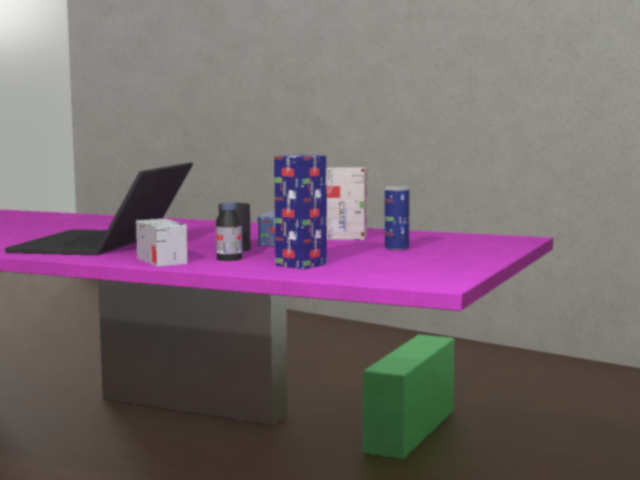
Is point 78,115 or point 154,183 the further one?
point 78,115

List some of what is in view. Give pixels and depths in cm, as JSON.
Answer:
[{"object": "bottle", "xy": [228, 233], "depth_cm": 188.9}]

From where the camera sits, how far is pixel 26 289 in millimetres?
6533

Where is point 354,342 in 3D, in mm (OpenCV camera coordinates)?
(181, 539, 5000)

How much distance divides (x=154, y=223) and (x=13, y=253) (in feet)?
1.173

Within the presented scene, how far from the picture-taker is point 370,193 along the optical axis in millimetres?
5349

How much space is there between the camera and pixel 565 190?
15.138ft

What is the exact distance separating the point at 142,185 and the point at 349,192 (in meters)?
0.478

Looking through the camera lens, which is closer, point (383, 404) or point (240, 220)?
point (240, 220)

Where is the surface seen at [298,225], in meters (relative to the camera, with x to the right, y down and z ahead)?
(-0.040, -0.027, 1.788)

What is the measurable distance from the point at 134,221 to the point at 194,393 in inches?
73.93

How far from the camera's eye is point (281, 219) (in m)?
1.811

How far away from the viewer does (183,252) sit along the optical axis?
1.860 meters

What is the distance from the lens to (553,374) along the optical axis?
4.379 metres

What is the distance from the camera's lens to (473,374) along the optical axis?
14.395ft

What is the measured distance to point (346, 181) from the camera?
2.172 meters

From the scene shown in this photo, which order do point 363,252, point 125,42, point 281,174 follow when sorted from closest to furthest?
point 281,174 < point 363,252 < point 125,42

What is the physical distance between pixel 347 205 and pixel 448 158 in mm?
2913
